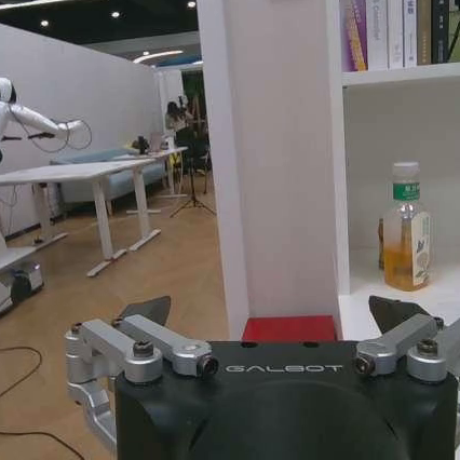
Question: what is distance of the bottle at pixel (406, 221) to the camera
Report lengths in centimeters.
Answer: 66cm

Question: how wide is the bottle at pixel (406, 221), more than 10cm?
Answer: no

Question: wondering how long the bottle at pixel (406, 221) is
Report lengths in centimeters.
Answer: 20cm

